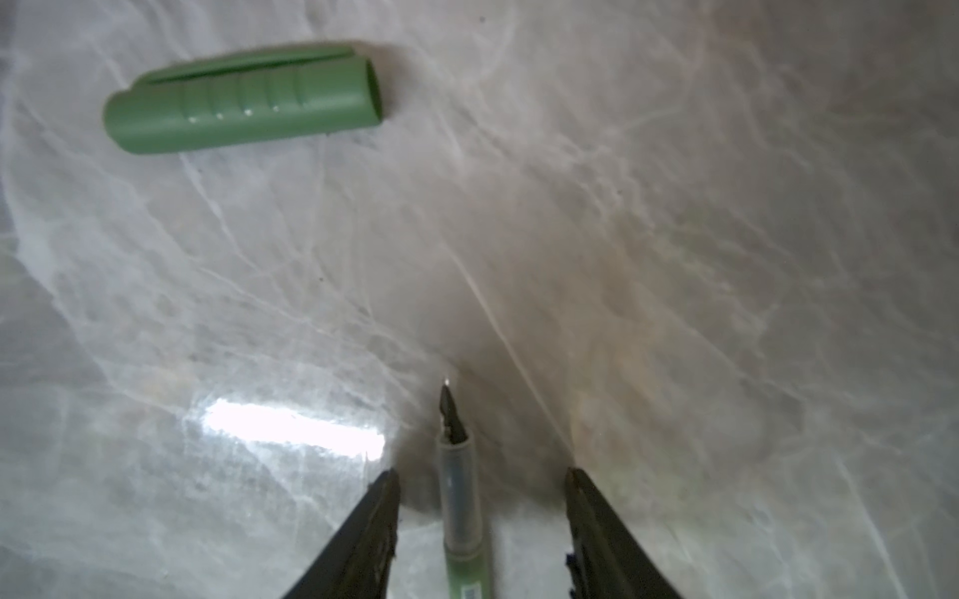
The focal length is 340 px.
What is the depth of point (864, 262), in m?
0.09
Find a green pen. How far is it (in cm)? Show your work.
Pixel: (464, 543)
Edge pixels: (440, 492), (478, 488)
Size in pixels = √((478 - 440)² + (492 - 488)²) = 38 px
True size ≈ 1.0 cm
Depth = focal length · true size / size in pixels = 340 · 1.0 / 38 = 8.9 cm
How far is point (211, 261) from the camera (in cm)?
8.7
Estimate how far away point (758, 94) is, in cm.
8.2
